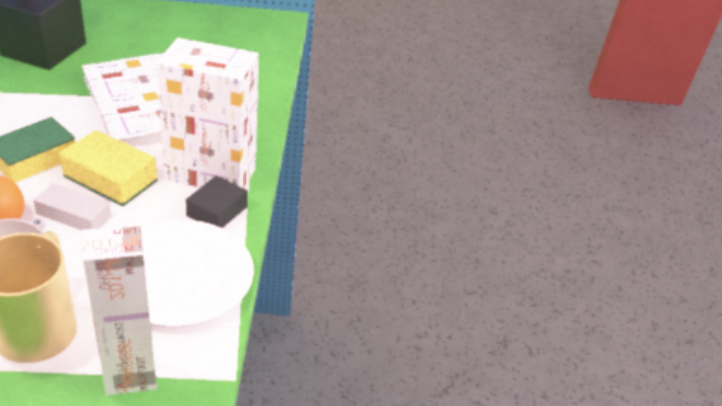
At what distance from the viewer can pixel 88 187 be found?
0.99 m

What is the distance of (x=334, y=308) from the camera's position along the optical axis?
197.5 cm

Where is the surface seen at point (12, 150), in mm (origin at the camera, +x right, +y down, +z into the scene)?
(-449, -70, 986)

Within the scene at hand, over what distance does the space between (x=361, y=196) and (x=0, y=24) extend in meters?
1.30

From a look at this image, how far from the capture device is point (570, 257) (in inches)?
87.77

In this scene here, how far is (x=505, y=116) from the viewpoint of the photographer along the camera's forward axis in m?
2.75

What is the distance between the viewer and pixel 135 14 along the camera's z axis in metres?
1.38

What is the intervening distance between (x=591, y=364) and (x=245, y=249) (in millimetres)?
1262

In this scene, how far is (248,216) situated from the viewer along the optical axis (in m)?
0.99

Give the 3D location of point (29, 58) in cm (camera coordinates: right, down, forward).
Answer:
(-51.7, -22.8, 120.5)

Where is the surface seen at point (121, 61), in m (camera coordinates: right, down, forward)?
(-0.371, -0.221, 1.213)

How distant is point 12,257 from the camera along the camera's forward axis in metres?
0.79

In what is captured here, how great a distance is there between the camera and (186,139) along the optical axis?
38.52 inches

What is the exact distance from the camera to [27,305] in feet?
2.37
